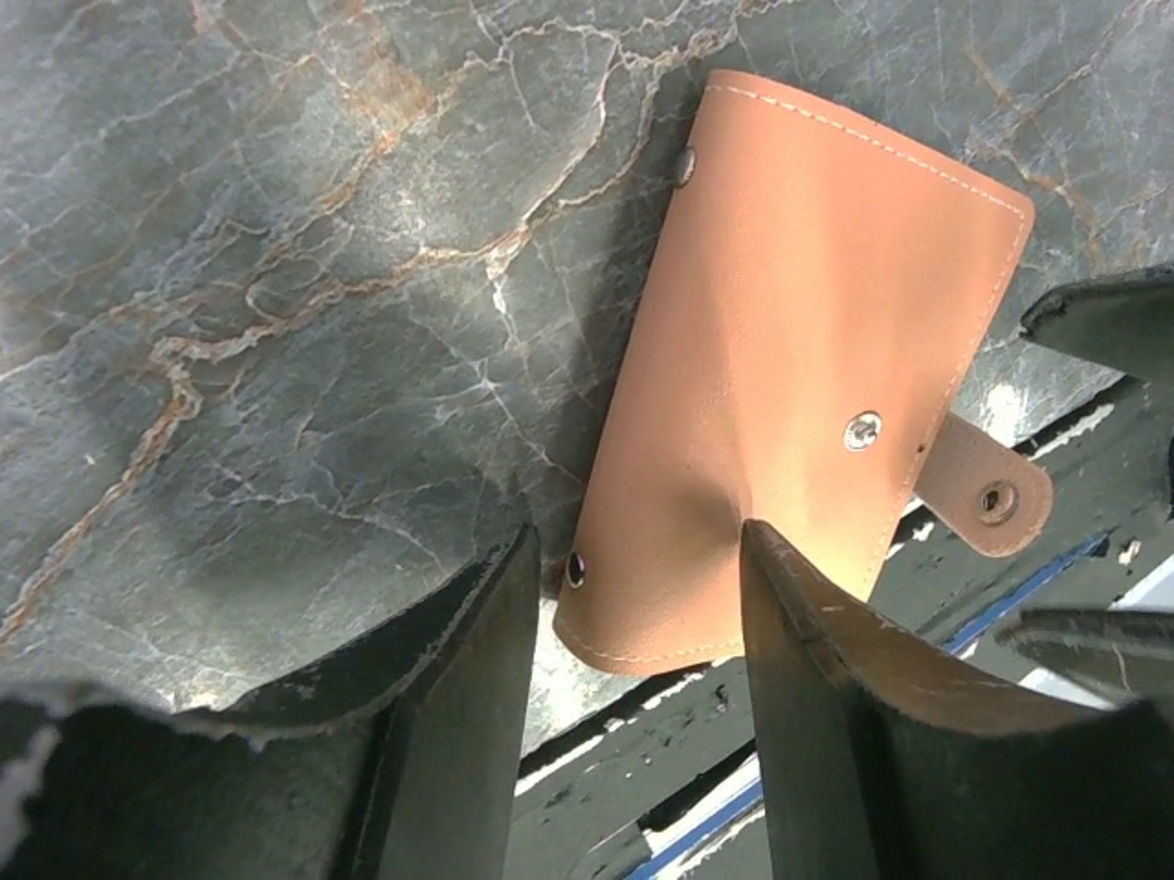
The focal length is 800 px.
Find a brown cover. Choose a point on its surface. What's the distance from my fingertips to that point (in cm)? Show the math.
Where the fingertips would meet: pixel (634, 542), depth ≈ 14.9 cm
Brown cover: pixel (841, 242), depth ≈ 13.4 cm
Forward = object depth - fingertip depth = 13.4 - 14.9 = -1.5 cm
Right of the fingertips ≈ 3.5 cm
Down from the fingertips ≈ -5.2 cm
Distance = √(forward² + right² + down²) = √((-1.5)² + 3.5² + (-5.2)²) = 6.4 cm
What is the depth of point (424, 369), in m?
0.13
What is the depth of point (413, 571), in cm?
14.1
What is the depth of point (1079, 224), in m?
0.21
